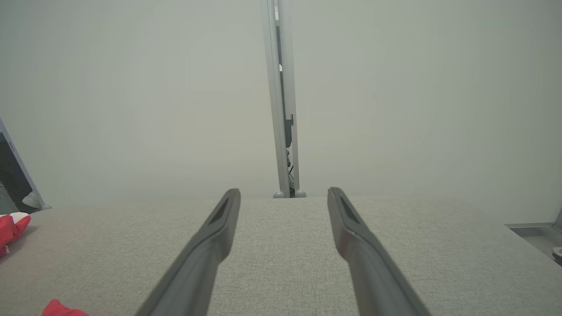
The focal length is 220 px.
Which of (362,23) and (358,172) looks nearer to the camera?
(362,23)

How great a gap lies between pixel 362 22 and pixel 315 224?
542mm

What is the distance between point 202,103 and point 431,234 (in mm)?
648

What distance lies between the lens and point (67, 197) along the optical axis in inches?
31.99

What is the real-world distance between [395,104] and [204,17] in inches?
22.76

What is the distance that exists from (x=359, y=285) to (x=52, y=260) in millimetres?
450

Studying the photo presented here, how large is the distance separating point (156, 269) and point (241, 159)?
1.550 ft

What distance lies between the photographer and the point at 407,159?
0.672 m

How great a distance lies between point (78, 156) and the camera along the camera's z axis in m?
0.743

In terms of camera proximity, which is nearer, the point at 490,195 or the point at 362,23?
the point at 362,23

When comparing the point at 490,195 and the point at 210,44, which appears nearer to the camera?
the point at 210,44

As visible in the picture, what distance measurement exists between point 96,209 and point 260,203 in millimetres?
384

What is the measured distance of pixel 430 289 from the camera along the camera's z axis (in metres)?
0.228

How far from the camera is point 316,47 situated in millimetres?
585

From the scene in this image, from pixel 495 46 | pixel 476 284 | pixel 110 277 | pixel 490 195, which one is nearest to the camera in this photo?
pixel 476 284

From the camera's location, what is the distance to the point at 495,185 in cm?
67.2

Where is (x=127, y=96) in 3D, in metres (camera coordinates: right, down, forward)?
(-0.471, -0.244, 0.660)

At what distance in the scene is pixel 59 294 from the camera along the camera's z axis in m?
0.250

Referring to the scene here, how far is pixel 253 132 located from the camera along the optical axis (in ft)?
2.238

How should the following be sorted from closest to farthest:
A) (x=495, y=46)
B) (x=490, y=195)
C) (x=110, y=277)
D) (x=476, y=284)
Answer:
(x=476, y=284) < (x=110, y=277) < (x=495, y=46) < (x=490, y=195)

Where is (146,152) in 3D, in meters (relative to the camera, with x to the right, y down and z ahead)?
(-0.450, -0.076, 0.727)

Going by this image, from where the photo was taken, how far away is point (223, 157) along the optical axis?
718 millimetres

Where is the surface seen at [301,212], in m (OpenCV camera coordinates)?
(0.038, 0.067, 0.389)
